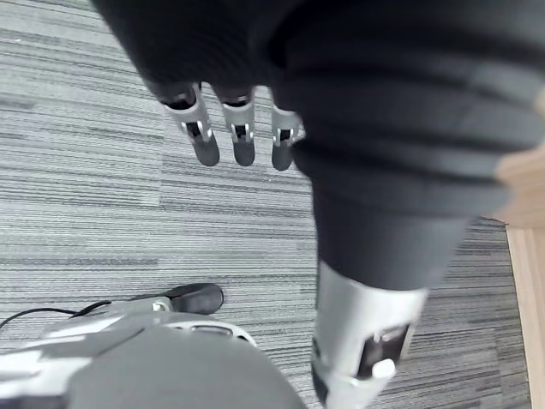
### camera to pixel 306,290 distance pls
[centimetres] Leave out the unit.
62.0

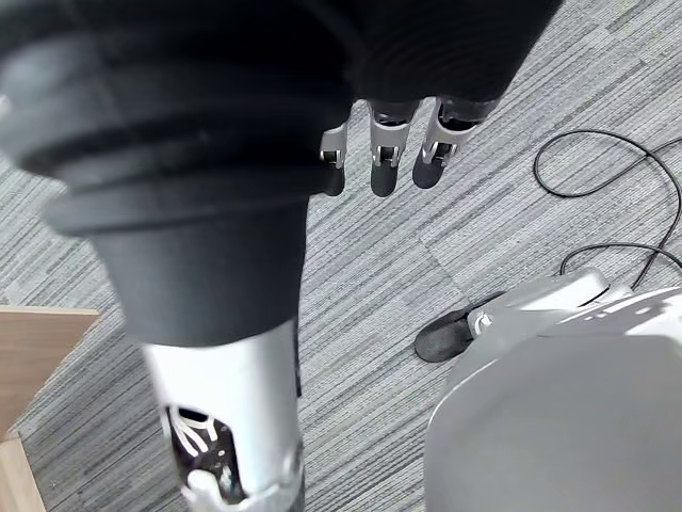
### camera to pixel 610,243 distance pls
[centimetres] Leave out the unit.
52.4

